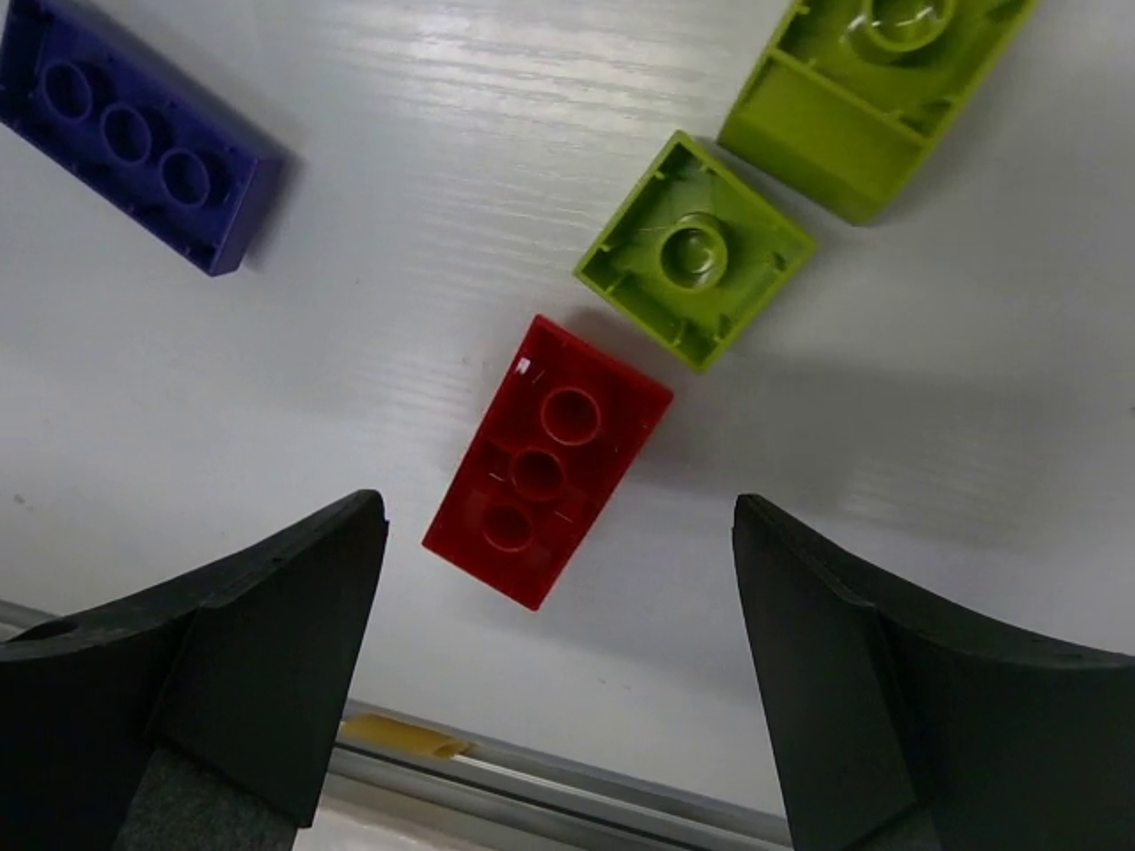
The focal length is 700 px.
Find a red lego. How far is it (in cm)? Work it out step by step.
Location: (573, 415)
Endpoints: (479, 429), (605, 502)
Span in pixels = sqrt((605 - 479)**2 + (502 - 429)**2) = 146 px
Actual span ~ 3.1 cm
Distance = focal length * actual span / span in pixels = 700 * 3.1 / 146 = 14.9 cm
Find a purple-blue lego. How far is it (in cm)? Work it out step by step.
Location: (89, 93)
Endpoints: (87, 183), (172, 67)
Span in pixels = sqrt((172 - 87)**2 + (183 - 67)**2) = 144 px
Actual span ~ 3.3 cm
Distance = focal length * actual span / span in pixels = 700 * 3.3 / 144 = 16.0 cm
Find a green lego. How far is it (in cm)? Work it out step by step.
Location: (696, 252)
Endpoints: (626, 201), (761, 307)
Span in pixels = sqrt((761 - 626)**2 + (307 - 201)**2) = 172 px
Actual span ~ 3.1 cm
Distance = focal length * actual span / span in pixels = 700 * 3.1 / 172 = 12.6 cm
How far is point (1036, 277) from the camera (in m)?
0.133
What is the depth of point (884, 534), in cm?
15.9
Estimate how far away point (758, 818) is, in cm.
19.9
